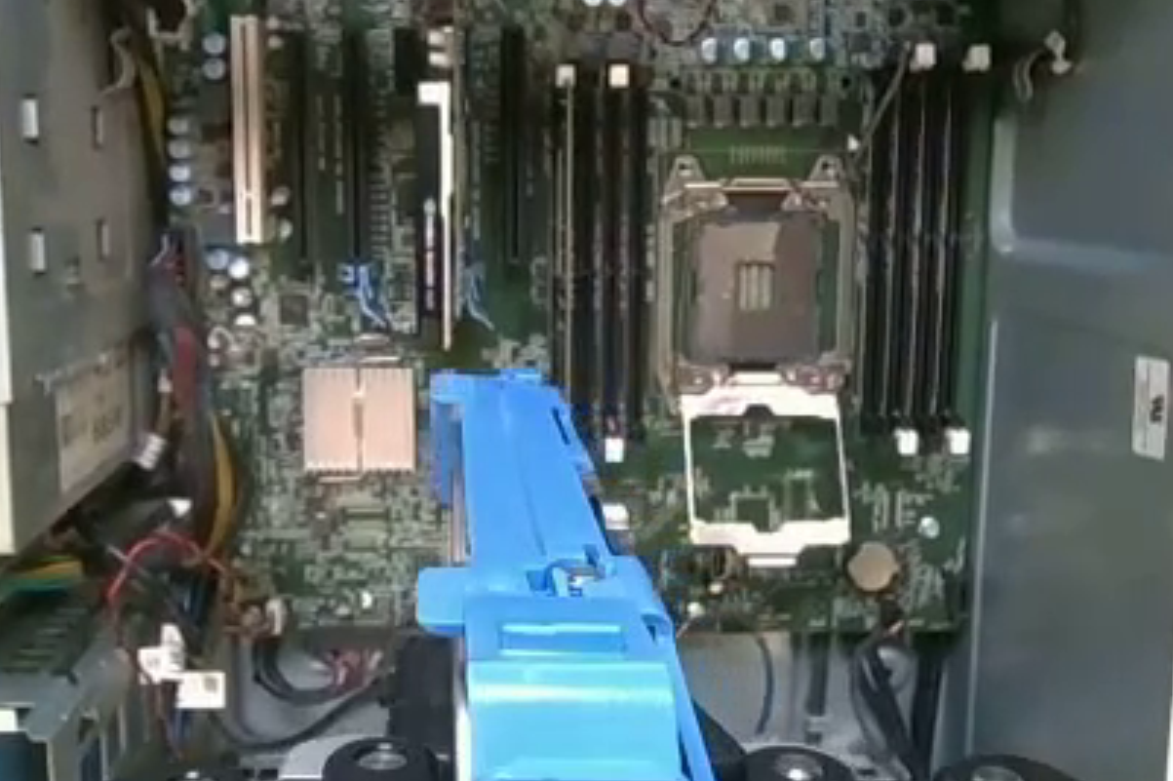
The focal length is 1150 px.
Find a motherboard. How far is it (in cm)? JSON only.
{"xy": [647, 147], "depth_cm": 44.4}
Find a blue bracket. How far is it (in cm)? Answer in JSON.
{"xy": [589, 747], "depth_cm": 9.9}
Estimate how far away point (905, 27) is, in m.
0.44
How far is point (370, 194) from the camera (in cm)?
44.8
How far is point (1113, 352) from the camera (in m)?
0.37
